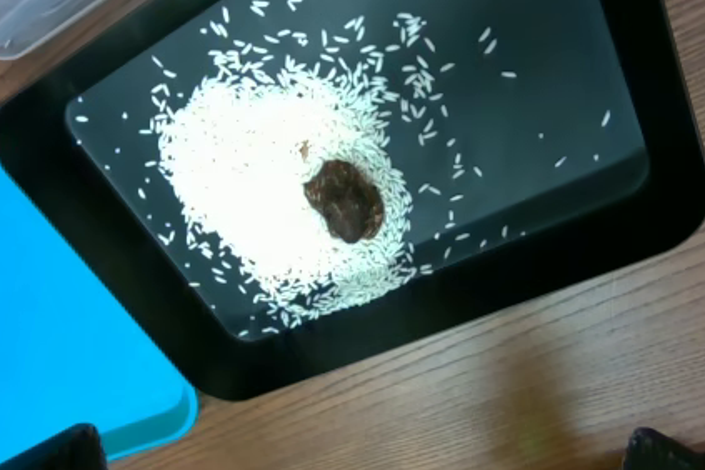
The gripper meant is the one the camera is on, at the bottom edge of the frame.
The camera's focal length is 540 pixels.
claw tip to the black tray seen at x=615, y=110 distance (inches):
8.2
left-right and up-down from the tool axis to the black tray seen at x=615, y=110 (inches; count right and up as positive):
[4.4, 1.2]
